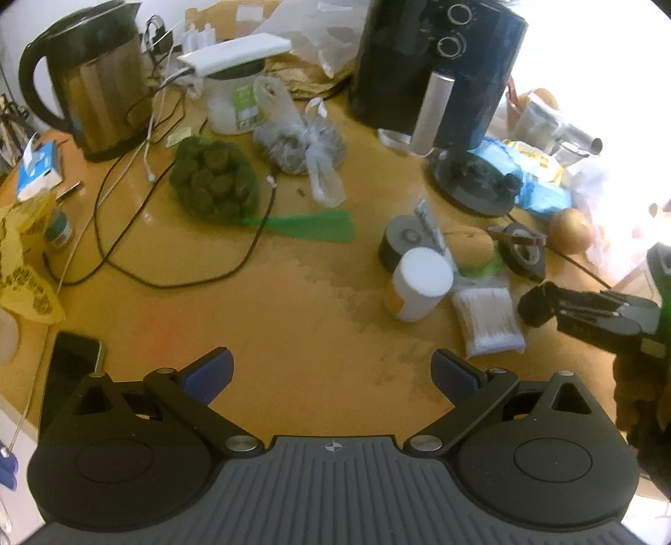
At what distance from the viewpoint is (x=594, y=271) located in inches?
13.95

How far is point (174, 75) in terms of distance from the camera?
29.4cm

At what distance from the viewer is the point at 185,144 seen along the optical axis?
0.35 metres

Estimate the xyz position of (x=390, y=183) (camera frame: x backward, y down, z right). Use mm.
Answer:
(-398, -117, 78)

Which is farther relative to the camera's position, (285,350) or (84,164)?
(84,164)

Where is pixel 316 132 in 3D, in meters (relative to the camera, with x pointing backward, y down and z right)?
(-0.379, -0.183, -0.021)

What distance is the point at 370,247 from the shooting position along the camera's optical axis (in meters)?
0.34

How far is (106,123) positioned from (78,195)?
0.11 meters

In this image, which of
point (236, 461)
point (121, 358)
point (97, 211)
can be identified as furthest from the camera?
point (97, 211)

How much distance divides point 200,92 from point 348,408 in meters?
0.56

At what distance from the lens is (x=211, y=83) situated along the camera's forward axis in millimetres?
345

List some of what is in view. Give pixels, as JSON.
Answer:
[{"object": "steel kettle", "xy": [95, 76]}, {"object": "phone", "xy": [70, 378]}, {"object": "yellow bag", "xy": [20, 260]}]

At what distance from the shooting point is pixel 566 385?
0.227 ft

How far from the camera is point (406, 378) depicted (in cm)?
26.5

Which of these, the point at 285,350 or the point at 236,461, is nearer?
the point at 236,461

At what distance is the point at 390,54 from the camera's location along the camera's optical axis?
1.135ft

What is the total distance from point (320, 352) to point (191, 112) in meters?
0.45

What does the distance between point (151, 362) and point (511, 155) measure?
1.906 ft
